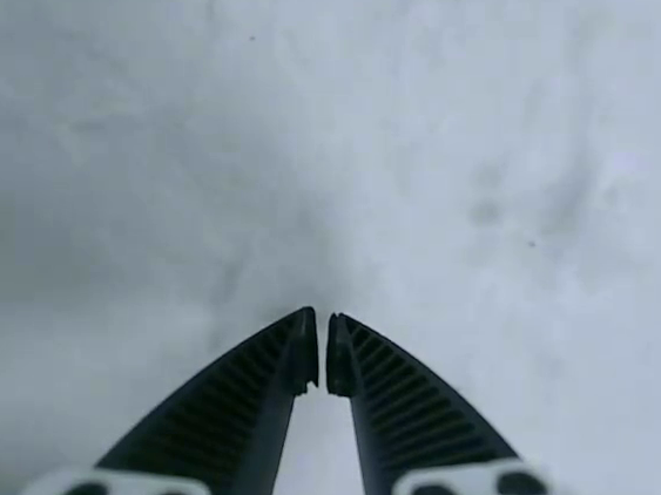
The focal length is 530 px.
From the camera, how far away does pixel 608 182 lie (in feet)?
0.38

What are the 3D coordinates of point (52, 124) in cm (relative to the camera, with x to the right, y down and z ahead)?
(-5.8, -2.6, 11.3)

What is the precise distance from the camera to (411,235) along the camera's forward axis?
0.392ft

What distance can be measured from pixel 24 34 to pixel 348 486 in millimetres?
131

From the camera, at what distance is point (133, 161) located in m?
0.12

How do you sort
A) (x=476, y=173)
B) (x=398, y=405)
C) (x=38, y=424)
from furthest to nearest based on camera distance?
(x=38, y=424)
(x=476, y=173)
(x=398, y=405)

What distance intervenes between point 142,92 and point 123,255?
0.120 feet

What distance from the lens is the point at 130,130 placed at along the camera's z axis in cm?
11.3

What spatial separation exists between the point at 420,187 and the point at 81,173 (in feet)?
0.24

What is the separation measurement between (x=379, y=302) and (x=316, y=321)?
0.052 ft

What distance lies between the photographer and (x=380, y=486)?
0.08 metres

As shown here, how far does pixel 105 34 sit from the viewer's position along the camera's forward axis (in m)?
0.11

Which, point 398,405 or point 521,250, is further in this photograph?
point 521,250

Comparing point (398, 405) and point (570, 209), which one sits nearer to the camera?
point (398, 405)

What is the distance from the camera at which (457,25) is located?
105 millimetres

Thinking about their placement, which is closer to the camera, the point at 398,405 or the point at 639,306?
the point at 398,405

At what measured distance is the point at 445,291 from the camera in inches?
4.88

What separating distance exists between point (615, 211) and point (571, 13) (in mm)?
44

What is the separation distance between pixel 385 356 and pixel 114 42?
83 millimetres

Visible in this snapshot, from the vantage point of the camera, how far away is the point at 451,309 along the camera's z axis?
125mm

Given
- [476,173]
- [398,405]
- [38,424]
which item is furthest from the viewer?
[38,424]

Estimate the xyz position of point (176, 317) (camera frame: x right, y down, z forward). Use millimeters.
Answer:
(-36, 17, 127)

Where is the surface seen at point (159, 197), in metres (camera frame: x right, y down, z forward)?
(-0.038, -0.011, 0.118)
